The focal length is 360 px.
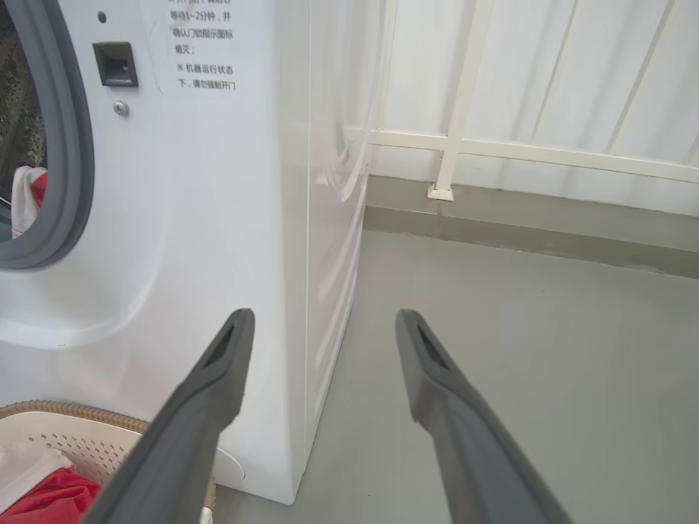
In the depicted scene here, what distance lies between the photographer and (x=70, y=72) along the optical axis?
0.631ft

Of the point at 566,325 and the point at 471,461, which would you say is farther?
the point at 566,325

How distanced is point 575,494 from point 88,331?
0.627m

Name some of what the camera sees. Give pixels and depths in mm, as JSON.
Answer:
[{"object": "washing machine", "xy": [197, 219], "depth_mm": 206}, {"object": "grey gasket", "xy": [70, 146], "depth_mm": 214}, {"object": "low kerb", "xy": [576, 240], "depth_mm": 1001}]

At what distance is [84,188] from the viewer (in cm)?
23.3

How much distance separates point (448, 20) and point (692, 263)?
889 millimetres

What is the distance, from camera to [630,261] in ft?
3.270

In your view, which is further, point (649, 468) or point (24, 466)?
point (649, 468)

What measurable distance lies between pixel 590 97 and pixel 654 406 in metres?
0.809

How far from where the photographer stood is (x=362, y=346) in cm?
67.3

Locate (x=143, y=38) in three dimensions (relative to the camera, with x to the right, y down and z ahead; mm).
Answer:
(-104, -114, 177)

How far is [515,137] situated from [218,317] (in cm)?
111.6

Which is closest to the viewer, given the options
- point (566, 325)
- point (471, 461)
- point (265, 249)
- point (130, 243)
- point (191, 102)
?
point (471, 461)

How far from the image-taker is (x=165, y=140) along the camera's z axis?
187 mm

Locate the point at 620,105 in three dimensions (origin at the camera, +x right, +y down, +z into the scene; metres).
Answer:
(0.717, -0.415, 1.022)

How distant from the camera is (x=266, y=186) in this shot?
0.619 feet

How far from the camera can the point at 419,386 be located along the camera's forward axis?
84 millimetres

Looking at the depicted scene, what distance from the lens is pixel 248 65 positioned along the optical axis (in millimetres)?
160
